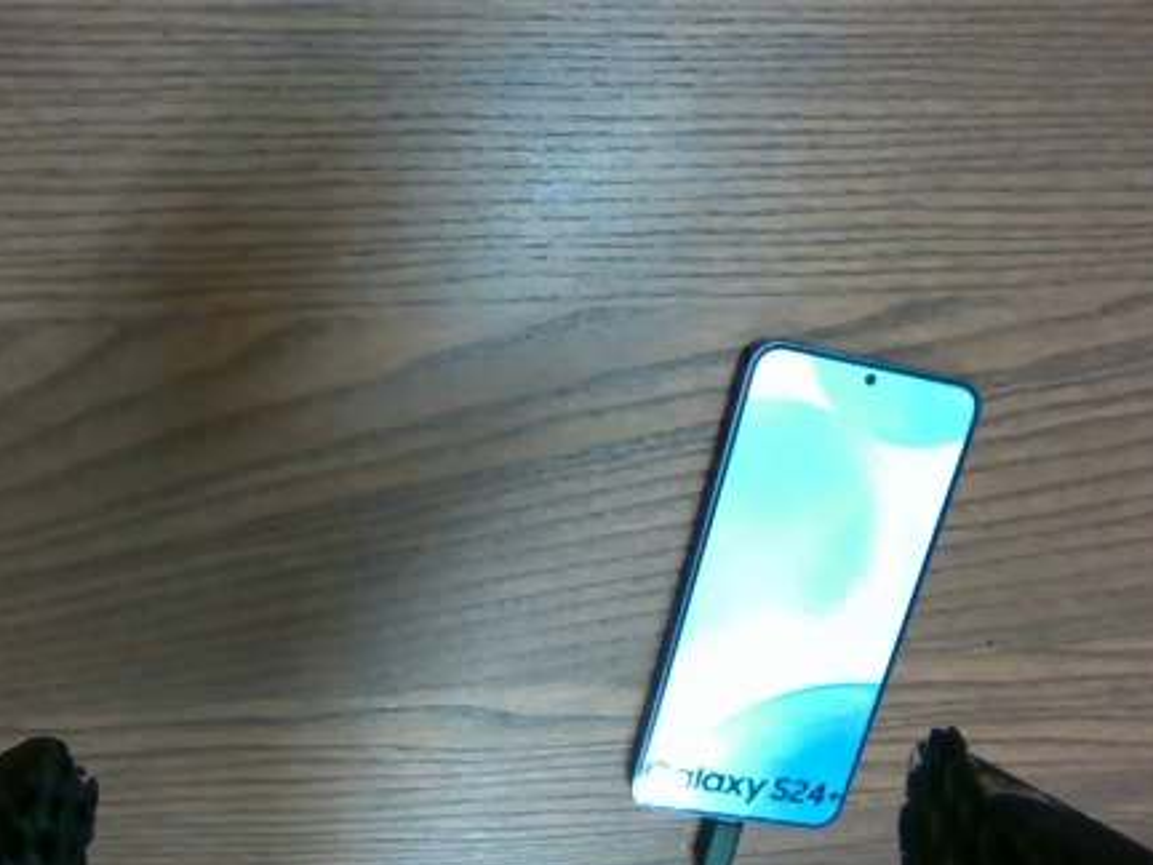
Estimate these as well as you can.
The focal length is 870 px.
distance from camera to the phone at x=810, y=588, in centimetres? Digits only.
27.4
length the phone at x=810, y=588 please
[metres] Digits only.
0.158
